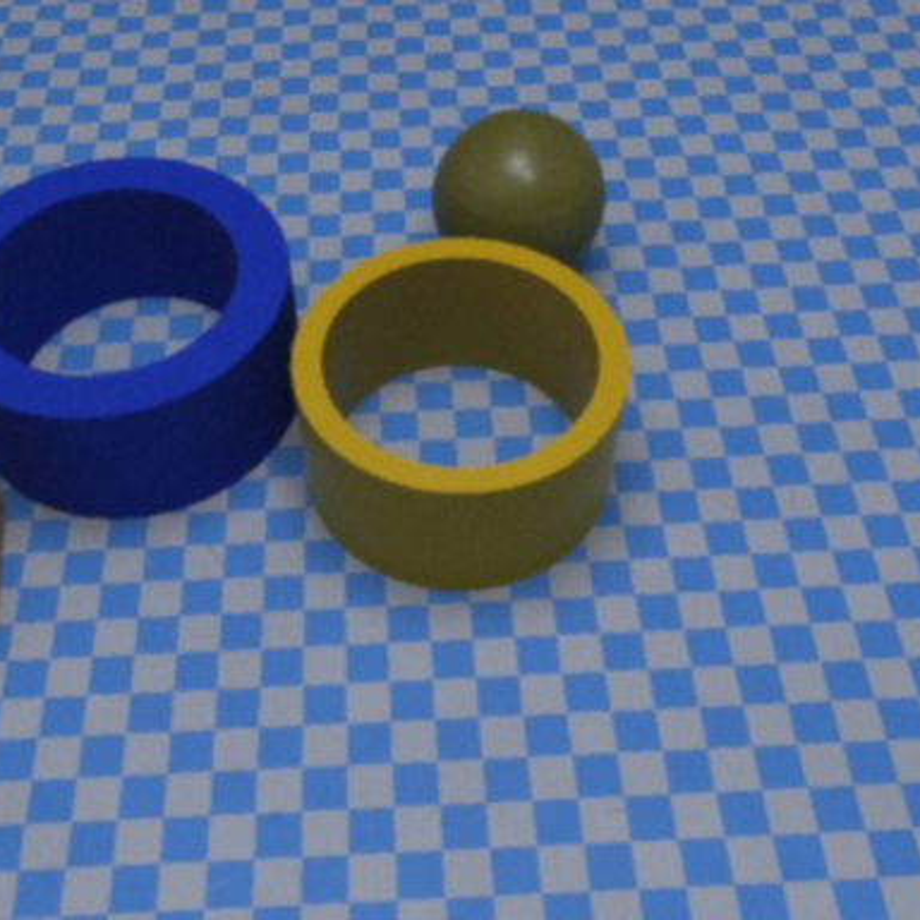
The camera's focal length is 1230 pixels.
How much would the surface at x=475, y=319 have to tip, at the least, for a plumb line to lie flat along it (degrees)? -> 0
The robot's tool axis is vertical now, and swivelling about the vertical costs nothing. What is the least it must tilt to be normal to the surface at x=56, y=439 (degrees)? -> 90
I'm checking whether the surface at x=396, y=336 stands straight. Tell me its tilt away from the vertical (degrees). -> 0
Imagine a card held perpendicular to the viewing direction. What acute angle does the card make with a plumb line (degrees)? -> 53
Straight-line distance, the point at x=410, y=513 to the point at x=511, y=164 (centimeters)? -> 12
